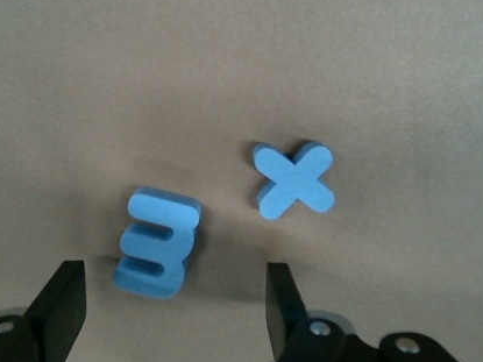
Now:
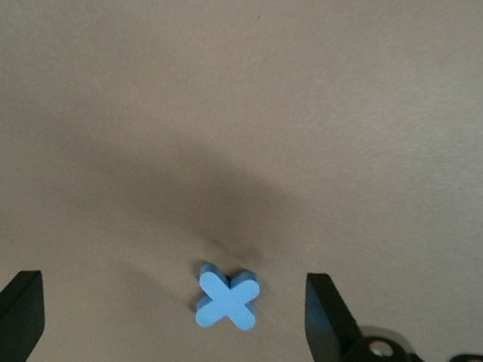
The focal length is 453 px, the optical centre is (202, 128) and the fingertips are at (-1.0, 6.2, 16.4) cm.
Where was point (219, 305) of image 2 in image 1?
[286, 188]
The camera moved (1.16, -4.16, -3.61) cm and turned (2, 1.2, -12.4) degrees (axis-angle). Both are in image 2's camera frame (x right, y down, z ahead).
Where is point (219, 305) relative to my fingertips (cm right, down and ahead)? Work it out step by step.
Match in image 1: (286, 188)
Lens distortion: small
With the camera's turn undone = (286, 188) rotated by (-2, -1.2, 12.4) degrees = (260, 220)
Shift in y = 220 - 305 = -85 px
Pixels from centre = 220 - 128 = 92 px
Depth = (focal length * move down - pixels from centre * move ahead) / shift = (453 * (-4.16) - 92 * (-3.61)) / (-85) = (-1884.48 - (-332.12)) / (-85) = -1552.36 / (-85) = 18.3 cm
Right of the camera = (x - centre x) * depth / focal length = (219 - 202) * 18.3 / 453 = 0.7 cm
Down from the camera = (y - centre y) * depth / focal length = (305 - 128) * 18.3 / 453 = 7.2 cm
Offset = (right, down, depth) - fingertips = (0.7, 7.2, 18.3) - (-1.0, 6.2, 16.4) = (1.7, 1.0, 1.9) cm
Between the fingers? no
